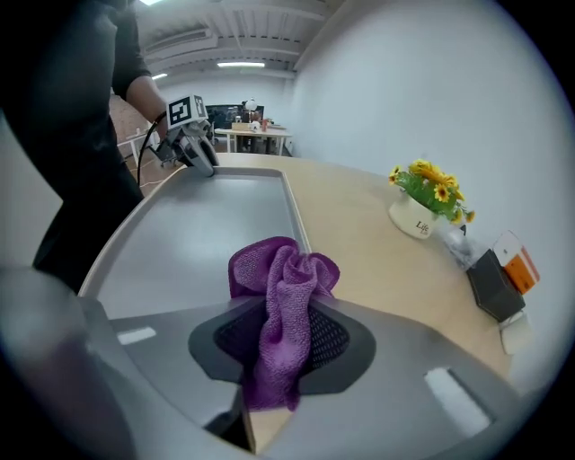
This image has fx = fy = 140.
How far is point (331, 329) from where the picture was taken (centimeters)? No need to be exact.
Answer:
The camera is 6 centimeters from point (331, 329).
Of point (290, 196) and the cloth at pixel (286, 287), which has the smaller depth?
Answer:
The cloth at pixel (286, 287).
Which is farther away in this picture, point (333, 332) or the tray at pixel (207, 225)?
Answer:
The tray at pixel (207, 225) is further.
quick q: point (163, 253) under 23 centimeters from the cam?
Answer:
yes
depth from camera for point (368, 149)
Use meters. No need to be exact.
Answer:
About 0.80 meters from the camera.
